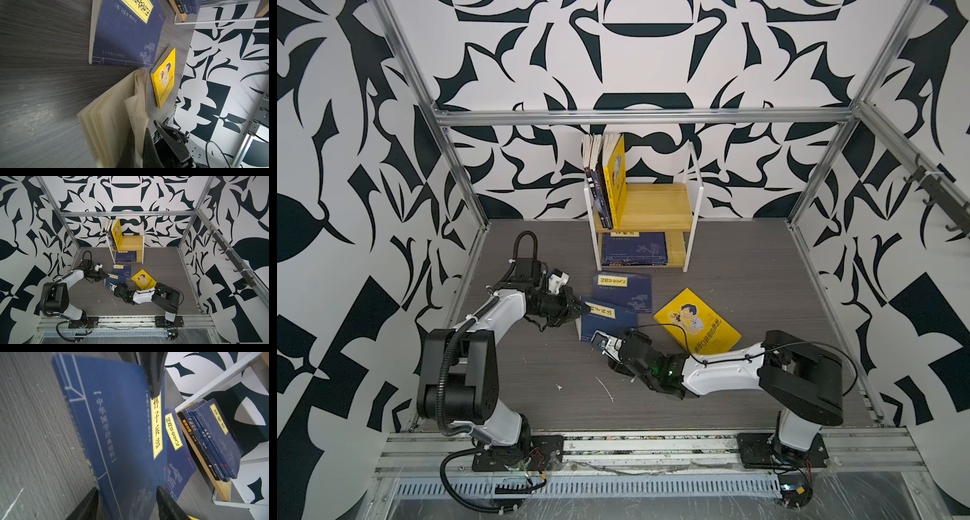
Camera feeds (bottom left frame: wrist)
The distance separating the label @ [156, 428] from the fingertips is 7.7 cm.
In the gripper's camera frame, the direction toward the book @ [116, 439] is up.
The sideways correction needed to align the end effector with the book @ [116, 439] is 0.9 cm left.
